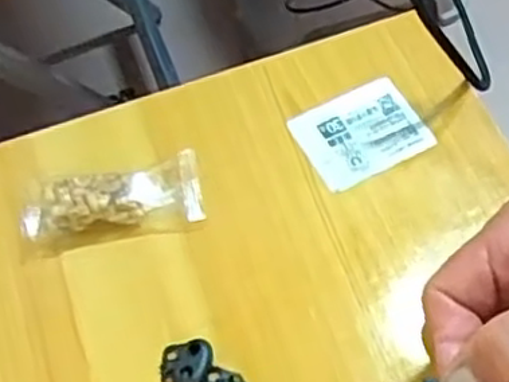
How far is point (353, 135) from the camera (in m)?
0.418
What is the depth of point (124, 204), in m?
0.374
